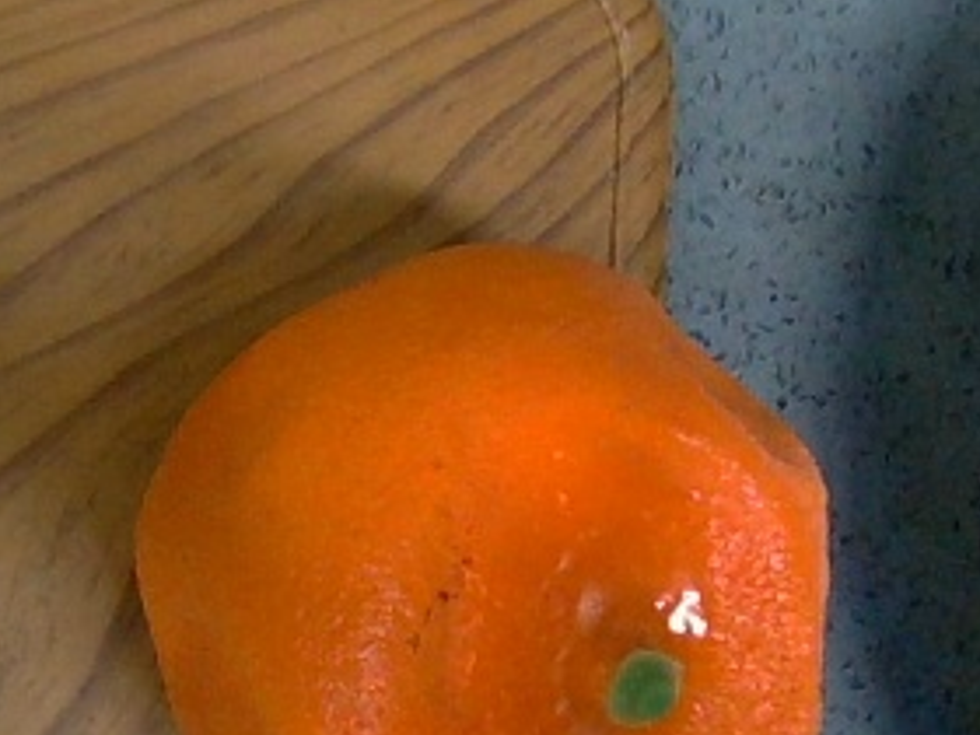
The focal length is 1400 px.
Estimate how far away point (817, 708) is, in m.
0.135
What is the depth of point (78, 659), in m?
0.162
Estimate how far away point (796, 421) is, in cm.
21.9
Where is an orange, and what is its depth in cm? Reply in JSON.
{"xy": [481, 551], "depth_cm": 12.2}
